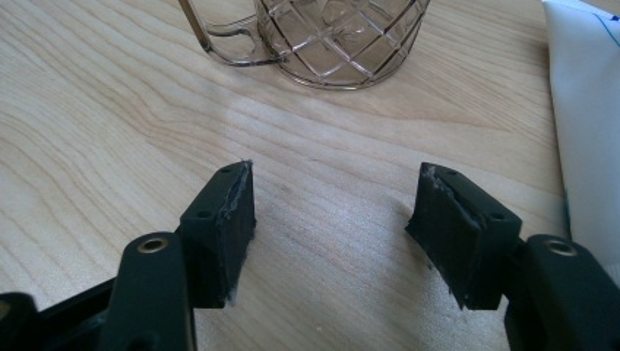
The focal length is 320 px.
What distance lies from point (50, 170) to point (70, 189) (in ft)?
0.043

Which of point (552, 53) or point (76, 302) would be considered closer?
point (76, 302)

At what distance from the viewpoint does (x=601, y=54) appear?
113 mm

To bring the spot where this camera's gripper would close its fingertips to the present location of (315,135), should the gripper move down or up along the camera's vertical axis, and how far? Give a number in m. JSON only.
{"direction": "up", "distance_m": 0.022}

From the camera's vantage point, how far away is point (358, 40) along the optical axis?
114mm

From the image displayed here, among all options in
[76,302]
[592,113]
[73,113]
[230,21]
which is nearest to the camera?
[76,302]

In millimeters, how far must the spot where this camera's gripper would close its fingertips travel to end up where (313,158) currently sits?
17

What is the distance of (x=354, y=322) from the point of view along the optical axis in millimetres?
93

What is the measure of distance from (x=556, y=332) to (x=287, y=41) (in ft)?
0.370

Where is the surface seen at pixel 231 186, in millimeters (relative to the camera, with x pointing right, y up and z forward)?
(-19, -3, 78)

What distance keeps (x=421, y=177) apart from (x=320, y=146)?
4.5 centimetres

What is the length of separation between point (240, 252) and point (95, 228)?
62mm

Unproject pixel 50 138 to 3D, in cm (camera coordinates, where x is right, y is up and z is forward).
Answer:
(-10.2, 1.5, 12.4)

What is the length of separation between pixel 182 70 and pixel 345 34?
7.7 centimetres

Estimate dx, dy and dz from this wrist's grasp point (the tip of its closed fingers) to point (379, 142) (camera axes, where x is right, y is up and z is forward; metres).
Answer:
(0.018, 0.019, 0.012)

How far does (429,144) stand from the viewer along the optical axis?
12.4 cm

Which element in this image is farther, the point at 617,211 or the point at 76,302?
the point at 617,211

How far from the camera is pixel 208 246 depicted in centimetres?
6.5

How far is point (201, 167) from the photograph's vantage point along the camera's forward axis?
0.118 m

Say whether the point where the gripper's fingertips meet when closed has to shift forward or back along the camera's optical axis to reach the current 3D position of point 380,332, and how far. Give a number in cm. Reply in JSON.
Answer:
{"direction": "back", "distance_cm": 2.1}

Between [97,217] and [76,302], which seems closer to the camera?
[76,302]

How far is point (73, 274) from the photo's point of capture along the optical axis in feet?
0.325

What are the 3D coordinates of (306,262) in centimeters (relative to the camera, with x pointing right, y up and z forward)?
(-0.1, -2.8, 10.1)

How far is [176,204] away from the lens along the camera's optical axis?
11.1 centimetres

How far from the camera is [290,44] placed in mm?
120

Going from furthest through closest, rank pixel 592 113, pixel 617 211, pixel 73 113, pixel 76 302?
pixel 73 113, pixel 592 113, pixel 617 211, pixel 76 302

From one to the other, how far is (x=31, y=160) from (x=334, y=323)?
0.126 meters
